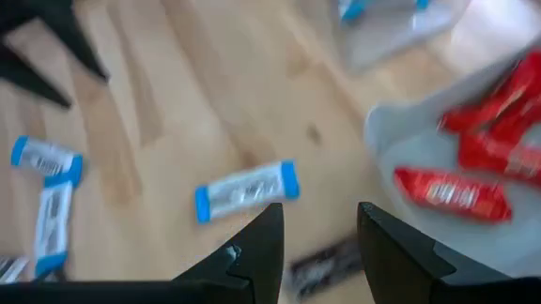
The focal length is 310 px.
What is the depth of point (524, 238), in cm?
22.6
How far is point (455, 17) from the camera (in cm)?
30.8
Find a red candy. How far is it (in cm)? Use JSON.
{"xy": [441, 190], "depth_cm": 23.3}
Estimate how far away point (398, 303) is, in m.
0.075
